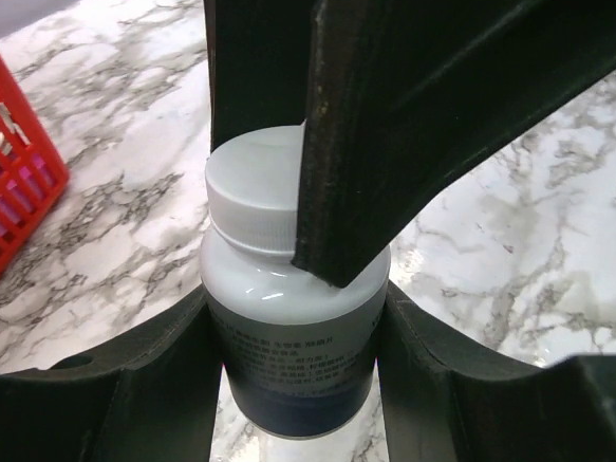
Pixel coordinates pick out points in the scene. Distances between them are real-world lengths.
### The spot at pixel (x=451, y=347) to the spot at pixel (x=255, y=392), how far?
2.3 inches

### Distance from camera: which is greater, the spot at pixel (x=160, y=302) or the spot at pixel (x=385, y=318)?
the spot at pixel (x=160, y=302)

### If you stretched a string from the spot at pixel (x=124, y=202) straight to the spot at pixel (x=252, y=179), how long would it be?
13.2 inches

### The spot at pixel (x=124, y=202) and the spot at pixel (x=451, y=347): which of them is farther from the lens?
the spot at pixel (x=124, y=202)

